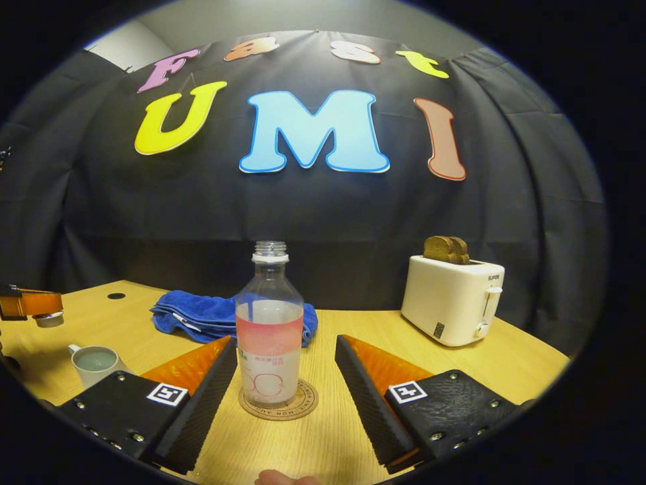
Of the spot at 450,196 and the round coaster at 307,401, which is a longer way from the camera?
spot at 450,196
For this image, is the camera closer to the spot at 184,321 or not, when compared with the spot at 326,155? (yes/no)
Yes
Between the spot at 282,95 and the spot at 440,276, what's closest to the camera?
spot at 440,276
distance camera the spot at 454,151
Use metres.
0.493
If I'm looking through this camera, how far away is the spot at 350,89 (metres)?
0.484
